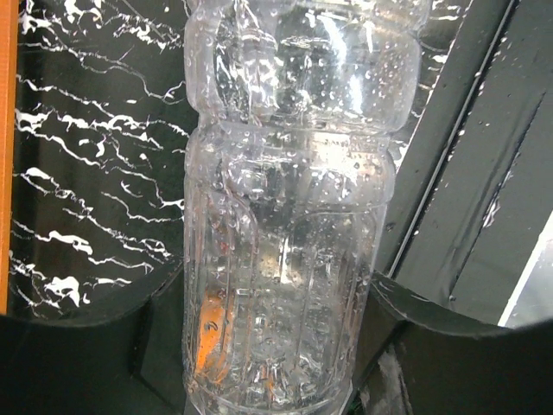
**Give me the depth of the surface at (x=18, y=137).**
14.5 in

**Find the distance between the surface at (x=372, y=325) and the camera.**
3.5 in

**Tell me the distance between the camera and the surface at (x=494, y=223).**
13.8 in

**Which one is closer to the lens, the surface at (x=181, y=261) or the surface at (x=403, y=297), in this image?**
the surface at (x=403, y=297)

